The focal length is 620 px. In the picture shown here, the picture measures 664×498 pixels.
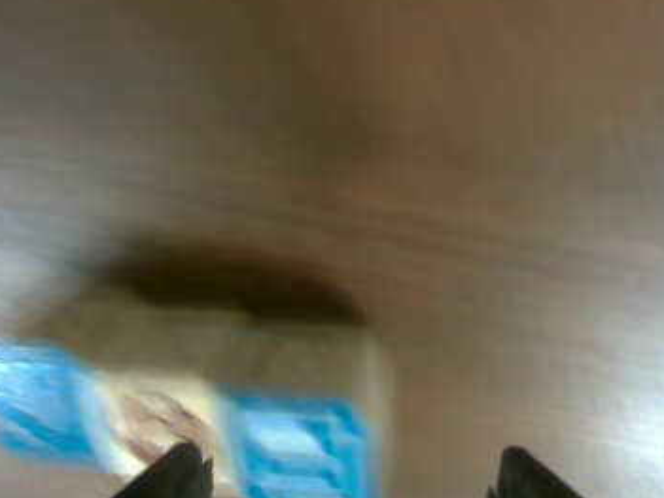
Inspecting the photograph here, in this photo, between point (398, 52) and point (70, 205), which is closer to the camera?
point (398, 52)

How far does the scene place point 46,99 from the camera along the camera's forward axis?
143mm

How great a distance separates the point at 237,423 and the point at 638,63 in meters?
0.105

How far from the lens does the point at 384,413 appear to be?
0.157m

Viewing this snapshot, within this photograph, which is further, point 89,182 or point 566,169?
point 89,182

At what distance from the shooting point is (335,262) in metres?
0.143

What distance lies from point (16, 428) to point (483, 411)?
110 mm

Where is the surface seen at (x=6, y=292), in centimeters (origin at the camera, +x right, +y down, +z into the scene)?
(-8.7, 1.2, 16.6)

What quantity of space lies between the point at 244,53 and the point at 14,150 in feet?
0.210

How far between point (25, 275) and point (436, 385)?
0.362 feet

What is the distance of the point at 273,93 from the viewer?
13.2cm

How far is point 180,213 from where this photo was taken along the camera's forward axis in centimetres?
14.7

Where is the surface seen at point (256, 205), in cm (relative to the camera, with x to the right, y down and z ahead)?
(-1.7, -1.0, 14.2)

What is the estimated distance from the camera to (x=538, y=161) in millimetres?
126

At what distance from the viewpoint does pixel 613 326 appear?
0.446 feet

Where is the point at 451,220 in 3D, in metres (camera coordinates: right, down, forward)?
(0.026, -0.006, 0.134)

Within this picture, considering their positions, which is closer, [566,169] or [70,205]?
[566,169]

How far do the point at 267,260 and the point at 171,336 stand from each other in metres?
0.029

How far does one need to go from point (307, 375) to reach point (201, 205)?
0.047 meters

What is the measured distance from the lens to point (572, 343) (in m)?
0.139

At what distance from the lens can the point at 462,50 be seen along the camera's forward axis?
121 millimetres
